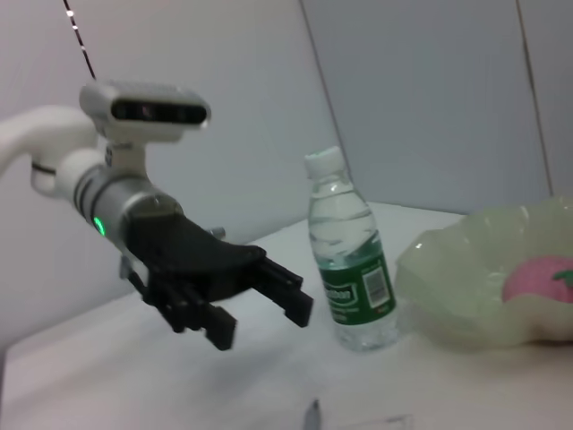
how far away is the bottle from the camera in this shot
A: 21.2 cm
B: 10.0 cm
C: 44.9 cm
C: 44.9 cm
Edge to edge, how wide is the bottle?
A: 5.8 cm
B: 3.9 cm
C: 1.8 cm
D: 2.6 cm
A: 5.8 cm
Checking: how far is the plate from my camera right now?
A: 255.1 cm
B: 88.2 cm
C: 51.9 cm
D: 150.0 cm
C: 51.9 cm
